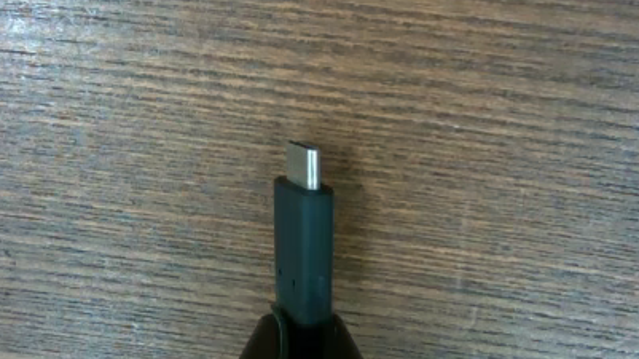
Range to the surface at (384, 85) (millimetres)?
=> 86 millimetres.
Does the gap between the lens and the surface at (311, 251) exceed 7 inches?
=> Nope.
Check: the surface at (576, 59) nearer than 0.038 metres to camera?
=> Nope.
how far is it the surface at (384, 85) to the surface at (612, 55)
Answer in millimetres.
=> 37 millimetres.
